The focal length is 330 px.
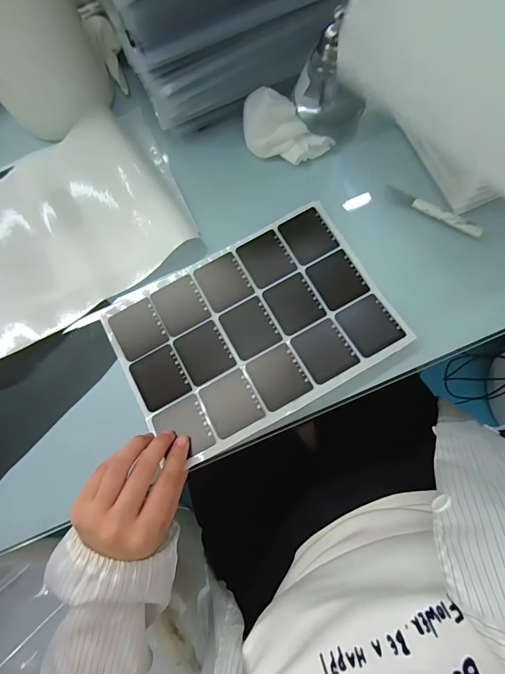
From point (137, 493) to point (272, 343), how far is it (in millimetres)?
180

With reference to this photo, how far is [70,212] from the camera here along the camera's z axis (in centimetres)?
37.6

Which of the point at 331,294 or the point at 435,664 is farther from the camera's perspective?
the point at 331,294

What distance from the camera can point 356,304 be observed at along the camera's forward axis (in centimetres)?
33.8

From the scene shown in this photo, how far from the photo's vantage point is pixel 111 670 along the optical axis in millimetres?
266

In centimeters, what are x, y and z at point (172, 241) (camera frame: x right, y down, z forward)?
(-8.8, -10.4, 35.7)

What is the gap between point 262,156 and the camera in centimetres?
38.0

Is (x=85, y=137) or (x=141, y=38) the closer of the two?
(x=141, y=38)

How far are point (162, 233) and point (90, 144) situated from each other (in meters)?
0.152

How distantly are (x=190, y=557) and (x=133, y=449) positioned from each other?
1.204ft

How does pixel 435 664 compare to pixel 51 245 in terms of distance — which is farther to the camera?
pixel 51 245

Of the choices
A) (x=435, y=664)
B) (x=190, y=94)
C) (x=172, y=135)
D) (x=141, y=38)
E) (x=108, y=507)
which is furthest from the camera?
(x=172, y=135)

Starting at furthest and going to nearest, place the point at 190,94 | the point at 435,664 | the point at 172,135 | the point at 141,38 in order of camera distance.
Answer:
the point at 172,135 > the point at 190,94 > the point at 141,38 > the point at 435,664

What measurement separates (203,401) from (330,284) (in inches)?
7.05

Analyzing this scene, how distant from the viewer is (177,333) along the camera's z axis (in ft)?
1.125

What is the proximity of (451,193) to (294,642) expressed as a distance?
17.11 inches

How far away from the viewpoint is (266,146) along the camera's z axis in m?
0.371

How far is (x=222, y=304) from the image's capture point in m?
0.347

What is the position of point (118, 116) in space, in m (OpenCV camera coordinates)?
(-0.163, -0.269, 0.397)

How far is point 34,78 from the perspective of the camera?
341 mm

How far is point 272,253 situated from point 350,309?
0.339 ft

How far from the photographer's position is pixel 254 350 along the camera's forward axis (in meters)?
0.336

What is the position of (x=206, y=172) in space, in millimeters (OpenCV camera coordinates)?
(-53, -192, 380)
